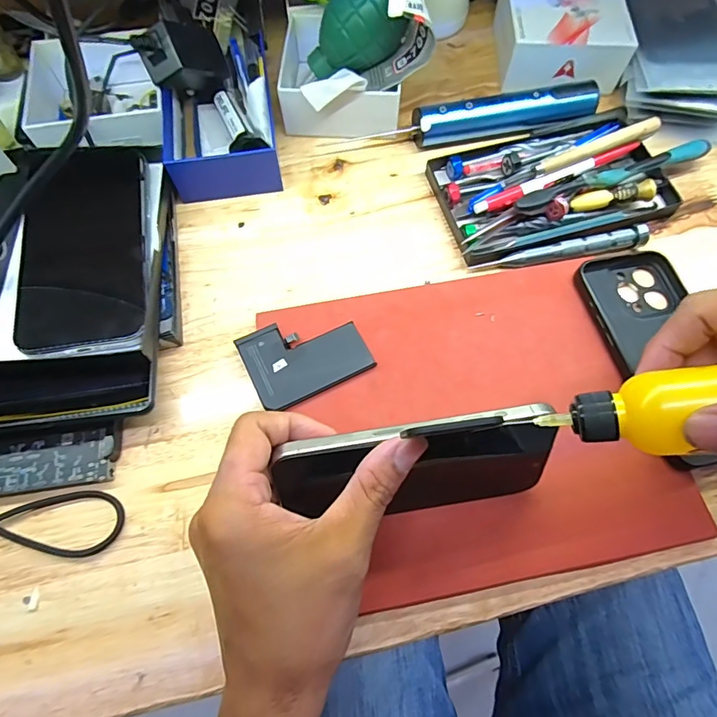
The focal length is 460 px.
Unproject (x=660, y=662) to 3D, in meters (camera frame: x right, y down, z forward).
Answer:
(0.242, 0.243, 0.370)

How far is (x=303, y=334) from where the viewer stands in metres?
0.31

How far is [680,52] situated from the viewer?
378mm

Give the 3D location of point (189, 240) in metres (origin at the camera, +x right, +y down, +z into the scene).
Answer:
(-0.130, -0.091, 0.356)

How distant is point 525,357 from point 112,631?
29.2 cm

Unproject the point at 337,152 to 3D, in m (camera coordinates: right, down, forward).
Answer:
(-0.018, -0.175, 0.392)

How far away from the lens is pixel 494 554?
0.26 metres

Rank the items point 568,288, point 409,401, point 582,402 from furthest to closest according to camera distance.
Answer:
point 568,288 > point 409,401 > point 582,402

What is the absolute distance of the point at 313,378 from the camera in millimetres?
297

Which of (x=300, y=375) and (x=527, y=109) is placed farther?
(x=527, y=109)

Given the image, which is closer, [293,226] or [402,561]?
[402,561]

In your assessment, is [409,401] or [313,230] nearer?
[409,401]

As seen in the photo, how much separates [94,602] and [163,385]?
0.13 meters

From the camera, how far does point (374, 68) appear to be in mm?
382

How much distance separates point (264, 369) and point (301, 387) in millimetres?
27

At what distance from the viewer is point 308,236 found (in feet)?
1.16

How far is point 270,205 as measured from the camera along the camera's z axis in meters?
0.37

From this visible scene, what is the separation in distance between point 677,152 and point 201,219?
380 mm

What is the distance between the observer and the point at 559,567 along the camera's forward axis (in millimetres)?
262

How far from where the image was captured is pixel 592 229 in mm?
349

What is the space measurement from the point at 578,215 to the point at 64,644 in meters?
0.43

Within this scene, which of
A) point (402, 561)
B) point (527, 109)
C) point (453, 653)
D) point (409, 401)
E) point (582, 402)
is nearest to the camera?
point (582, 402)

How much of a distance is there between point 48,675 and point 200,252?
0.27 meters
